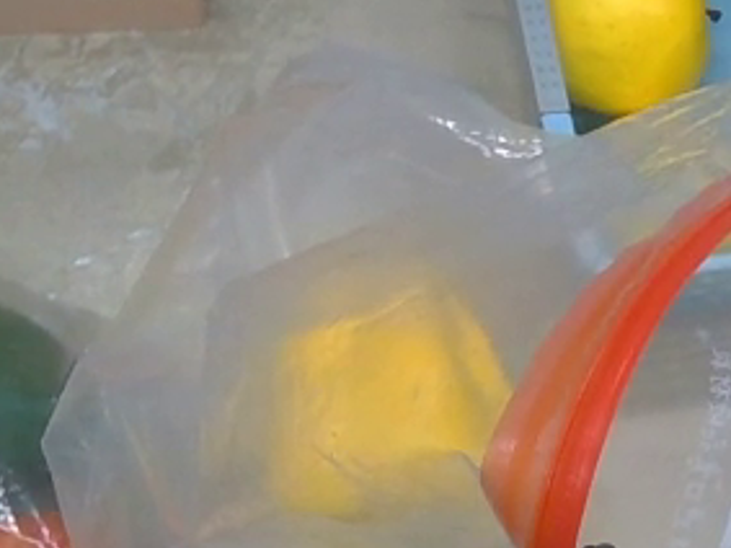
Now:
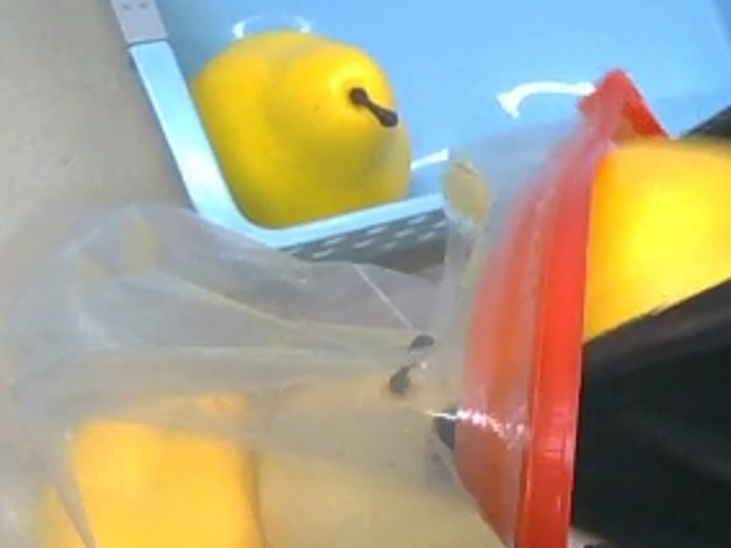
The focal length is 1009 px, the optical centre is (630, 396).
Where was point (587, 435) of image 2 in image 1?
moved
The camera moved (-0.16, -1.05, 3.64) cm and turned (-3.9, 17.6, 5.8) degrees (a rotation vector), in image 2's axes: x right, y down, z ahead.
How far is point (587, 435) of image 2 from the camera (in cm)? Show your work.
In image 1: it moved, so can't triangulate
Estimated depth ≈ 14.9 cm
